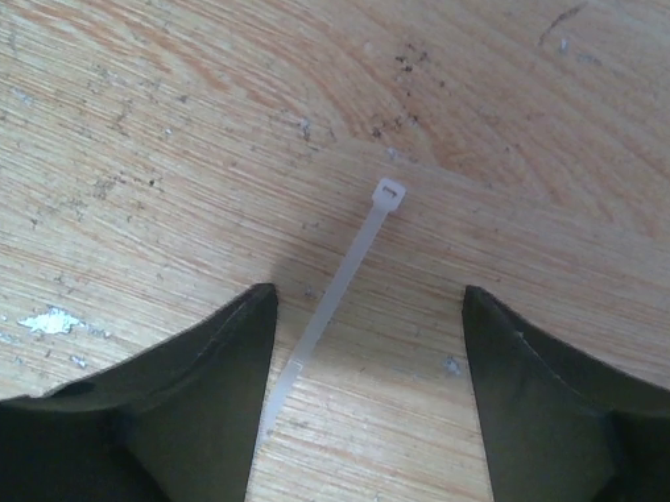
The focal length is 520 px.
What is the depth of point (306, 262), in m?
0.153
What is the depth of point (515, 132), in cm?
14.9
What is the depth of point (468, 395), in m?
0.161
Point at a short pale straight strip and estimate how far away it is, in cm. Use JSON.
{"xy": [388, 195], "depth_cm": 15.0}
